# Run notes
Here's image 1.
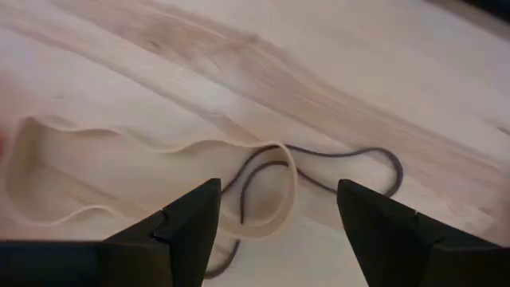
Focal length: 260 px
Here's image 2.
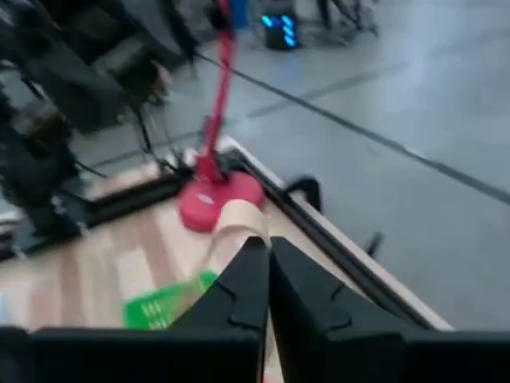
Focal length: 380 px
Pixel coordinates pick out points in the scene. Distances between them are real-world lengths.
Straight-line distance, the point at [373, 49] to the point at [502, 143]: 239.5 cm.
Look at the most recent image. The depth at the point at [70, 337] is 3.4 cm.
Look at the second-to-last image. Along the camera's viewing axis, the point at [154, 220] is 6.8 cm out.
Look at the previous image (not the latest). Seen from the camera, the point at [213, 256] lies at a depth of 14.0 cm.
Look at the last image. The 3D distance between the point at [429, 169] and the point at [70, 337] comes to 243.6 cm.
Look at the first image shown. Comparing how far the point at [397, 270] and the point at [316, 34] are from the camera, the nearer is the point at [397, 270].
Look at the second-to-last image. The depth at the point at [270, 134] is 13.9 cm.
